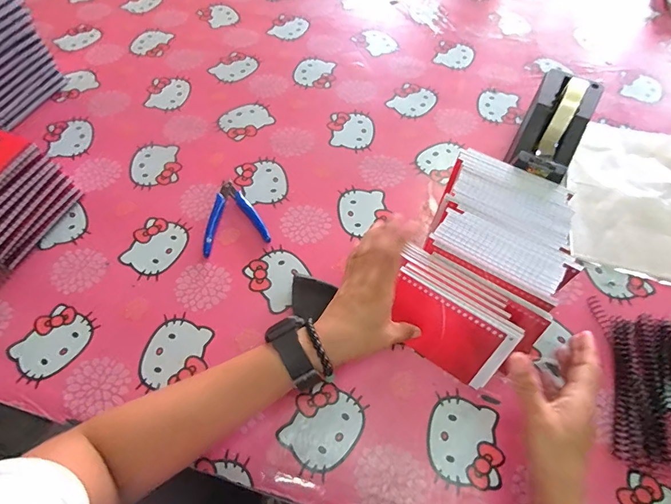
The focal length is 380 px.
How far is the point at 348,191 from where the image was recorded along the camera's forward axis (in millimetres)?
545

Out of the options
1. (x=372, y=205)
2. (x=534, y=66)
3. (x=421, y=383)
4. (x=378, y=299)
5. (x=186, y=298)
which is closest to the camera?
(x=378, y=299)

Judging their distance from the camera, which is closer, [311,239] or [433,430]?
[433,430]

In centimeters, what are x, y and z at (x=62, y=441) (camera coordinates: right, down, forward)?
(-21.8, 15.1, 30.6)

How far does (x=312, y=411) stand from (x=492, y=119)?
0.52 meters

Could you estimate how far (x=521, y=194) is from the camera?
1.450 feet

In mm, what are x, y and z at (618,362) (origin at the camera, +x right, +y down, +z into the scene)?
(307, 120, 417)

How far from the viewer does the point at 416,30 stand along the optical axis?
75.7 centimetres

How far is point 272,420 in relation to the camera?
1.308 ft

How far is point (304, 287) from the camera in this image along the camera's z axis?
1.493 ft

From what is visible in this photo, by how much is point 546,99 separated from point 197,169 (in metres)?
0.49

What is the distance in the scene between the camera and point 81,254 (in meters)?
0.49

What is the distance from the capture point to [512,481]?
371 mm

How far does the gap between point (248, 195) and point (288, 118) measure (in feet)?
0.53

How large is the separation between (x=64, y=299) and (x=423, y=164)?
1.657ft

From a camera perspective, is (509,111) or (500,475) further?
(509,111)

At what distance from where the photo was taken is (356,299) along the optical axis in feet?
1.22

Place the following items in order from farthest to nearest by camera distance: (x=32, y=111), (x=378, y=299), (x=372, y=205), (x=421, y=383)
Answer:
(x=32, y=111) → (x=372, y=205) → (x=421, y=383) → (x=378, y=299)

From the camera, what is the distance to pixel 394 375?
420mm

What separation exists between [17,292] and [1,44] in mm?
380

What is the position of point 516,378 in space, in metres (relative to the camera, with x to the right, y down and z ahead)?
(0.155, 0.108, 0.327)

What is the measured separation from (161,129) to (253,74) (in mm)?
191

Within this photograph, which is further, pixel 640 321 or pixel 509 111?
pixel 509 111
